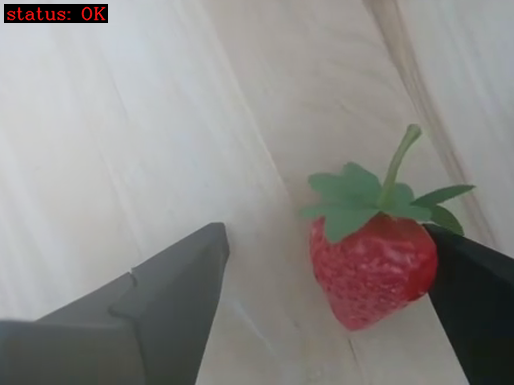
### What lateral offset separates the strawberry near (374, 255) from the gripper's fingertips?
Right by 10 mm.

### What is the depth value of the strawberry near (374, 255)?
87 mm.

